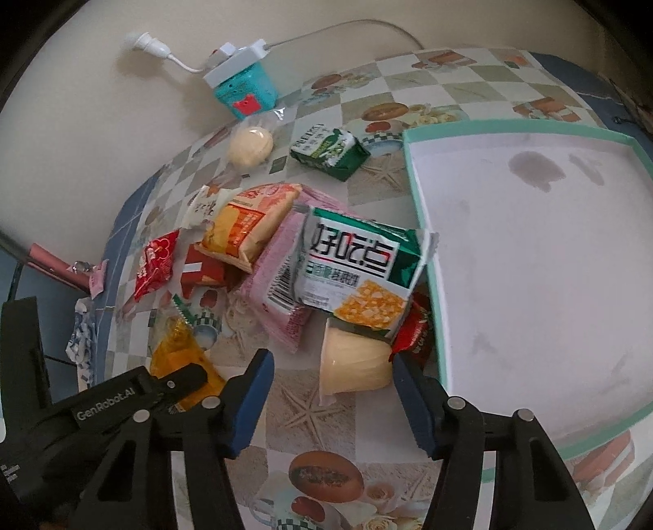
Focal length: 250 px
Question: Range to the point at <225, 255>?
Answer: 16.7 cm

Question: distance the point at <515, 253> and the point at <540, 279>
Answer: 2.4 cm

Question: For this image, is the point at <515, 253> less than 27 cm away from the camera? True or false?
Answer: true

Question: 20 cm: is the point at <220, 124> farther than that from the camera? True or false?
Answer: true

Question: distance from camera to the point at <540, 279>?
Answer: 11.8 cm

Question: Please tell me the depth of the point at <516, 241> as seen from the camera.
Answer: 13.1 cm

